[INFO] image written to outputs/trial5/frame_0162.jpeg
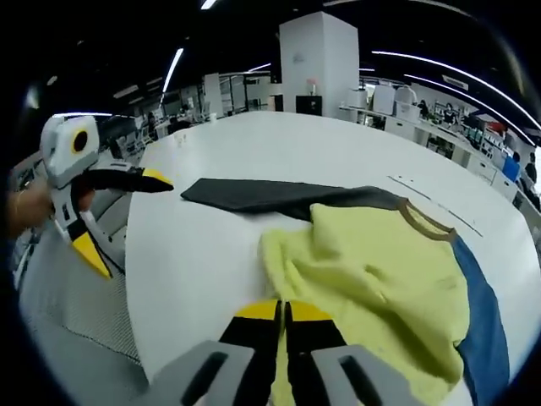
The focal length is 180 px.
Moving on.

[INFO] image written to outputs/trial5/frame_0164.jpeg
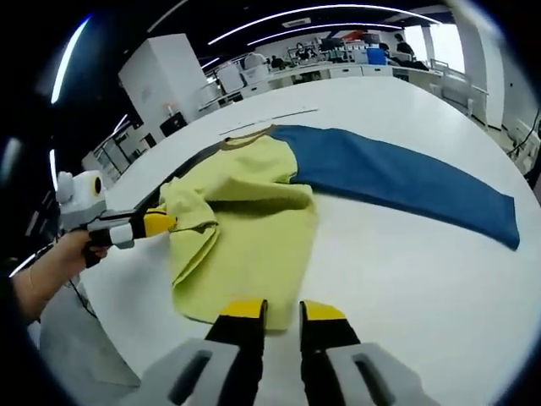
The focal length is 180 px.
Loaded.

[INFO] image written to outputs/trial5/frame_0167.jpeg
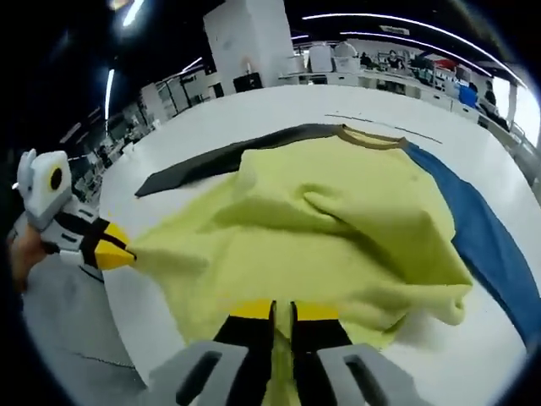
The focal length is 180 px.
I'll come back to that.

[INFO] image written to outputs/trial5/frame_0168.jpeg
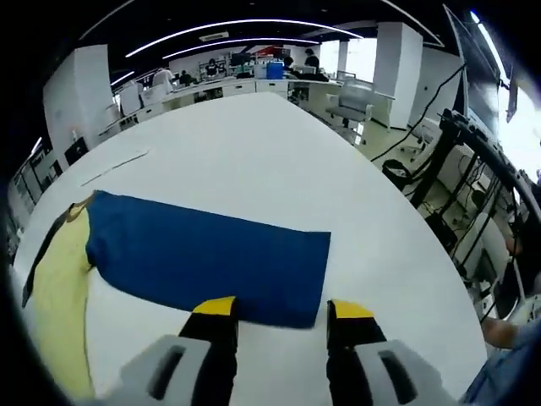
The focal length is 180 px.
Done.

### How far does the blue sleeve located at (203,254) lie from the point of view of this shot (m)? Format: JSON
{"result_m": 0.162}

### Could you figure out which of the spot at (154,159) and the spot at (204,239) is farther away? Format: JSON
{"result": "spot at (154,159)"}

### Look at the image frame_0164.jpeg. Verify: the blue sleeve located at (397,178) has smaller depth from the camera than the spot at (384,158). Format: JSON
{"result": true}

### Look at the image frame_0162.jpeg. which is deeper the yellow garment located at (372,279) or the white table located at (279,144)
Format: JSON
{"result": "white table"}

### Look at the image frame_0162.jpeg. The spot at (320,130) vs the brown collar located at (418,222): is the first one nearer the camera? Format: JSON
{"result": false}

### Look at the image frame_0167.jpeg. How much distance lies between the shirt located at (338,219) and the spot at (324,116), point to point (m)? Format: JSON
{"result_m": 0.329}

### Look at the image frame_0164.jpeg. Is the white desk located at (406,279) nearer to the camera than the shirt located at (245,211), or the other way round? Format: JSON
{"result": "white desk"}

